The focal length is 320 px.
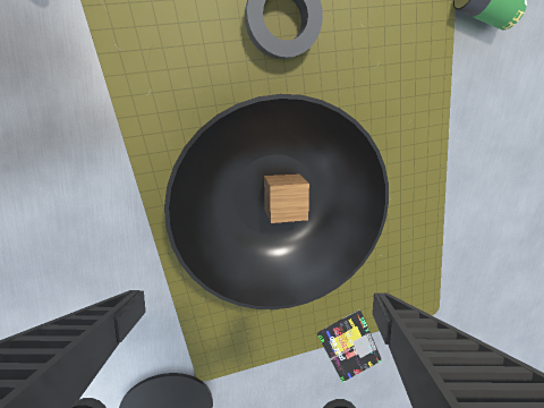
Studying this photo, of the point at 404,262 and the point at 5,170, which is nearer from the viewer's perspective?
the point at 5,170

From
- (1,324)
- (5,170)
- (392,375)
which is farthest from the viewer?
(392,375)

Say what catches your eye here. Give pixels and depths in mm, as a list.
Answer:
- battery (493, 11): 243 mm
- card (349, 346): 359 mm
- bowl (234, 202): 278 mm
- block (286, 197): 251 mm

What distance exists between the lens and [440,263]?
345mm

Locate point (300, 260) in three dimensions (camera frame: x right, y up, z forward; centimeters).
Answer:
(2.7, -5.1, 29.2)

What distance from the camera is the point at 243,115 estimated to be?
22.6cm

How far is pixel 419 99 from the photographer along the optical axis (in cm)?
28.0

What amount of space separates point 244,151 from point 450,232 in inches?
9.38

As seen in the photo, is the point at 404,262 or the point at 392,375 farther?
the point at 392,375

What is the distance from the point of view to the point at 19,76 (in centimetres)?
23.0

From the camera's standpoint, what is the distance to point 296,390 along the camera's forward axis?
36.8 cm

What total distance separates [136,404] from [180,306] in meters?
0.114

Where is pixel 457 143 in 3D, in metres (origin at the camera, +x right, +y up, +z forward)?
(0.181, 0.059, 0.301)

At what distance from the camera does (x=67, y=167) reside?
0.253 m

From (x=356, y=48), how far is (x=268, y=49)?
78 mm

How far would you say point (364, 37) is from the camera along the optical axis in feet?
0.838

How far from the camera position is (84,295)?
28.8cm

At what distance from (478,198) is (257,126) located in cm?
25.0
